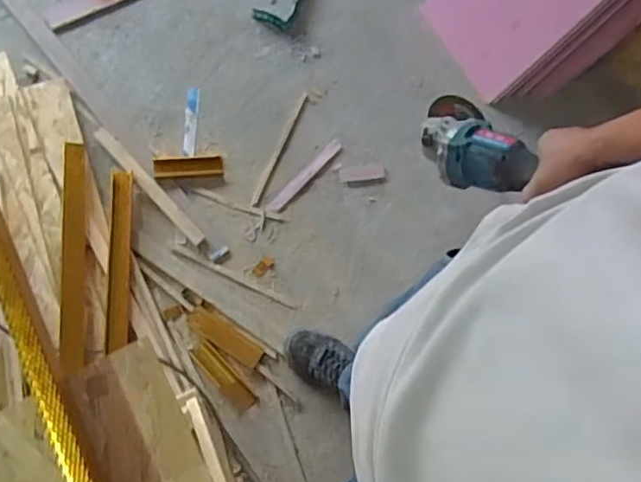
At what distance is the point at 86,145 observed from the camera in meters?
1.377

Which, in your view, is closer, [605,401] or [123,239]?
[605,401]

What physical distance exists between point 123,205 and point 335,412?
65.5 cm

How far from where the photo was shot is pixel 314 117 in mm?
1512

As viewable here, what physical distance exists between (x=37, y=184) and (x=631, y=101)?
147.3cm

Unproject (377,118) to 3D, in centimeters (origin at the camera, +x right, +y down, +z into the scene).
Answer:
(13.4, -30.6, 153.4)

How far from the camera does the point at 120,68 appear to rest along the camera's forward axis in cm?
151.5

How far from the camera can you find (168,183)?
1401 mm

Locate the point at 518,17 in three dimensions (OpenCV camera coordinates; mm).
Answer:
(451, -519, 1472)

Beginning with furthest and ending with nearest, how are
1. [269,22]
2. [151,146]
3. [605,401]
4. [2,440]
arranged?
[269,22] → [151,146] → [2,440] → [605,401]

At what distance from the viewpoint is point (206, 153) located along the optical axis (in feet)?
4.738

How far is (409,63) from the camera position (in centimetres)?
159.3

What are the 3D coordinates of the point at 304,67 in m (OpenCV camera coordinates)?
(-0.045, -0.445, 1.561)

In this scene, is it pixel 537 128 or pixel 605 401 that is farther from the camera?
pixel 537 128

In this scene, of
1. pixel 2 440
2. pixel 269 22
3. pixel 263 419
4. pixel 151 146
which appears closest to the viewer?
pixel 2 440

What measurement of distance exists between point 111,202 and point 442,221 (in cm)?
75.8

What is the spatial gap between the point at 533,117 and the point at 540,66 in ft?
0.565

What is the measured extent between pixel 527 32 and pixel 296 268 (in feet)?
2.493

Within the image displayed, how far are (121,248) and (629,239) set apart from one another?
1.236 meters

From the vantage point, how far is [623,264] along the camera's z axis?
232 mm

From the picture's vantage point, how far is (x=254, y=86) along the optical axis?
4.980ft

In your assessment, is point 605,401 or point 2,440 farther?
point 2,440

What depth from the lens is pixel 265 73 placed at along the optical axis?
153.3 cm
